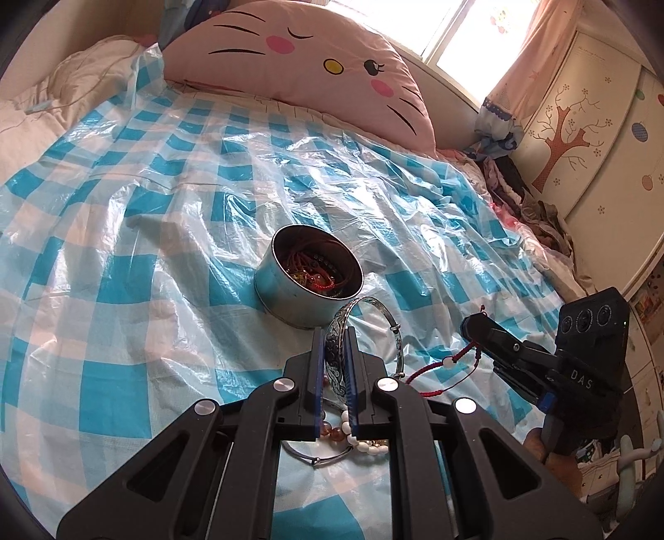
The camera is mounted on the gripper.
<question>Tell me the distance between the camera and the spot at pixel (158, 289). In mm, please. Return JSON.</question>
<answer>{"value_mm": 181}</answer>
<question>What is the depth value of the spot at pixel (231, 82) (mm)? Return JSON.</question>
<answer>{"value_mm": 609}</answer>
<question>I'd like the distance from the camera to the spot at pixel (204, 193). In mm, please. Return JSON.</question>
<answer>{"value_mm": 281}</answer>
